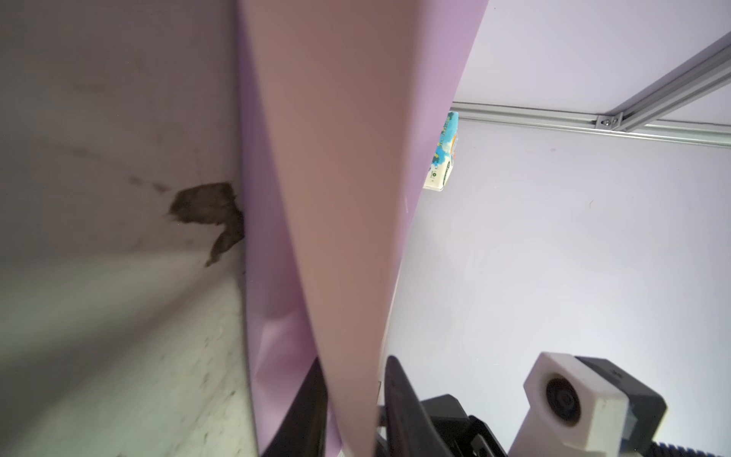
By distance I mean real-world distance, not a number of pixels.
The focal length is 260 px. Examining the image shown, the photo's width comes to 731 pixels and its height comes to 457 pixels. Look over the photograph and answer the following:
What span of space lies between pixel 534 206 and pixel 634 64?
0.953ft

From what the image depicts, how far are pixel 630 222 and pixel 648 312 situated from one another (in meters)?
0.184

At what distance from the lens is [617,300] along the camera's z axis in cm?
57.2

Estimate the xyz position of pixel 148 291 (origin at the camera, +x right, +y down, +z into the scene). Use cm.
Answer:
(-6.0, 1.7, 7.3)

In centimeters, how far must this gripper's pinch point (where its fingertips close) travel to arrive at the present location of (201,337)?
5.9

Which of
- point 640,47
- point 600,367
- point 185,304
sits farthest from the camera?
point 640,47

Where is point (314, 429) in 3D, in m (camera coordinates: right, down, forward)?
(-0.012, 0.049, 0.066)

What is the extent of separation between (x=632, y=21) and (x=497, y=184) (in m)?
0.348

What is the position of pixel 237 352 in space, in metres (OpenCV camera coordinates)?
(-0.055, 0.053, 0.115)

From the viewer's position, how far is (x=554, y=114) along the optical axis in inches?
23.05

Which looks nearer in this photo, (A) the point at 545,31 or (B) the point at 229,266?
(B) the point at 229,266

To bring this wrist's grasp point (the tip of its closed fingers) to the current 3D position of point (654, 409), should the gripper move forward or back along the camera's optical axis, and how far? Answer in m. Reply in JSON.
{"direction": "forward", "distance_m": 0.022}

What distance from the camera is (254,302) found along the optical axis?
11.1cm

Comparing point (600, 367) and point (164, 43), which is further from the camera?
point (600, 367)

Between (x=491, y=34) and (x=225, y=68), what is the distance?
46.3 centimetres

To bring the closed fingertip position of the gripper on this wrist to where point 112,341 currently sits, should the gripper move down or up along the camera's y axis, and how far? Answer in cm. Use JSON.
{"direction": "up", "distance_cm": 2.2}

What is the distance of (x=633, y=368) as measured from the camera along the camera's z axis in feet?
1.840

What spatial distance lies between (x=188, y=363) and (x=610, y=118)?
791mm

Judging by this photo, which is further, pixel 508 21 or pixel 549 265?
pixel 549 265

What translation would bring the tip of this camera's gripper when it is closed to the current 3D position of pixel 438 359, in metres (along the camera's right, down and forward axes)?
(0.213, 0.286, 0.596)

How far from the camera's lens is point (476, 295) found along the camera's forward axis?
0.660m

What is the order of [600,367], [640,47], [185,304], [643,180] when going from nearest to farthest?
[185,304] → [600,367] → [640,47] → [643,180]

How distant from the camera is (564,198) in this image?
60.1cm

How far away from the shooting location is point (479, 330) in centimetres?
65.9

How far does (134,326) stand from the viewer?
0.071 metres

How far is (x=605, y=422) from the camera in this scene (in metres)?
0.113

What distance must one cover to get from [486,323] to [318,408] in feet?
2.284
